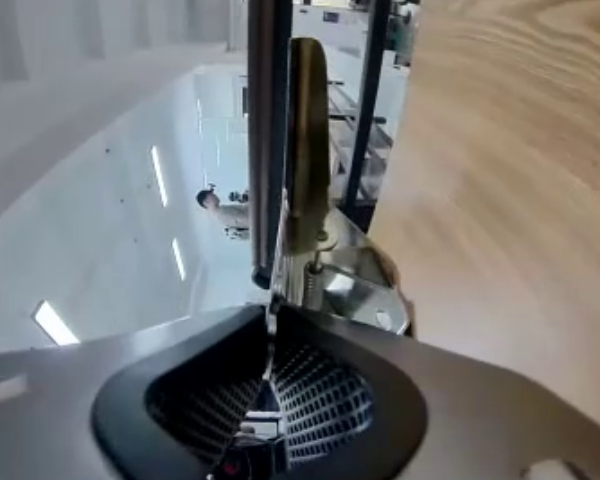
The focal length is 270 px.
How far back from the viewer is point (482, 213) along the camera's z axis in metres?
0.274

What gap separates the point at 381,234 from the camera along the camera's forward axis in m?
0.533

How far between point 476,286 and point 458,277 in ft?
0.107

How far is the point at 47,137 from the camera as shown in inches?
40.65

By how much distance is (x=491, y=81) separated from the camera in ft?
0.738

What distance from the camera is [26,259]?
2.330 meters

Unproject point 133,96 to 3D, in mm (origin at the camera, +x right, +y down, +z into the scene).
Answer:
(-1492, -1238, 1922)

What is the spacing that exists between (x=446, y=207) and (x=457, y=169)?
0.170 feet

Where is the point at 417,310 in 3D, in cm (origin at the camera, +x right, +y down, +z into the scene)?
(18.0, 11.2, 41.3)

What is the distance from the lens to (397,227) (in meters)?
0.469

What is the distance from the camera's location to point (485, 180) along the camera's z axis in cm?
26.3

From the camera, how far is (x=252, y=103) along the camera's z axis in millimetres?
466

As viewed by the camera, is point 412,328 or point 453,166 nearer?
point 453,166

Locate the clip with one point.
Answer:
(306, 160)

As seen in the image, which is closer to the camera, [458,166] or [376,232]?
[458,166]

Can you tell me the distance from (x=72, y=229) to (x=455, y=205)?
449.5 centimetres

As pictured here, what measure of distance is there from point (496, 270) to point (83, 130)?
2.063 metres

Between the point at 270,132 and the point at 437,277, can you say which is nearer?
the point at 437,277
